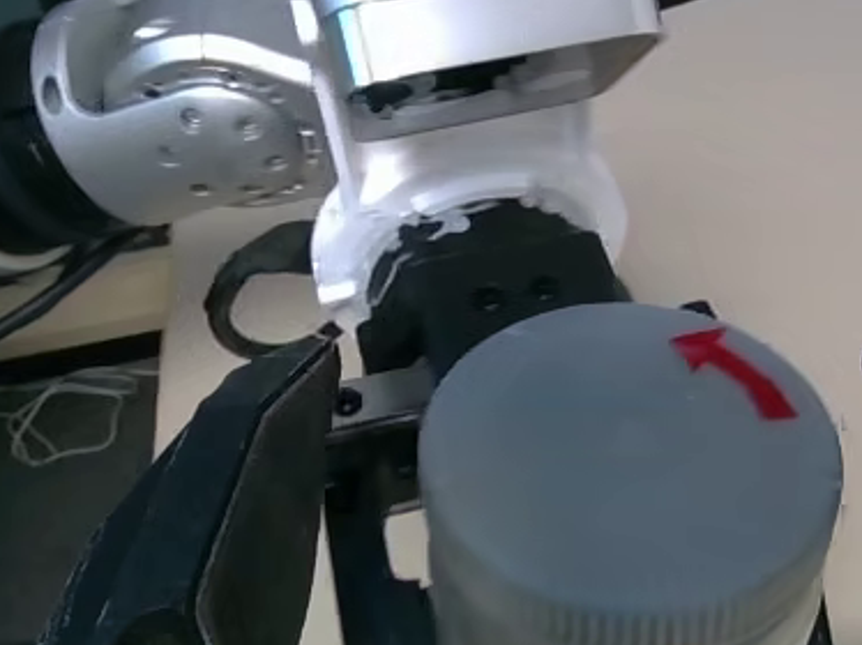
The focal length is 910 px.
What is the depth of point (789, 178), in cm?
51.5
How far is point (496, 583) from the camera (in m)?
0.096
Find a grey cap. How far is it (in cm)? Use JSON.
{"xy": [630, 468], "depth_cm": 10.4}
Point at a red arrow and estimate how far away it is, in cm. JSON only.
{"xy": [697, 344], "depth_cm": 11.8}
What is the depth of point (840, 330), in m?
0.425
